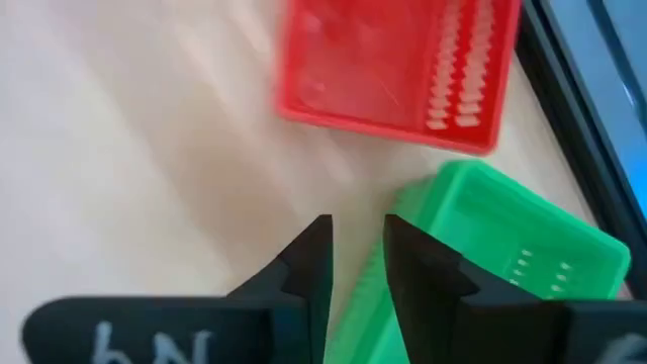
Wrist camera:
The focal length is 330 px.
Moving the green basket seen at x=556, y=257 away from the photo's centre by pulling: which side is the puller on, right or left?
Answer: right
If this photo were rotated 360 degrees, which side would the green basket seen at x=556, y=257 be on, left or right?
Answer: right
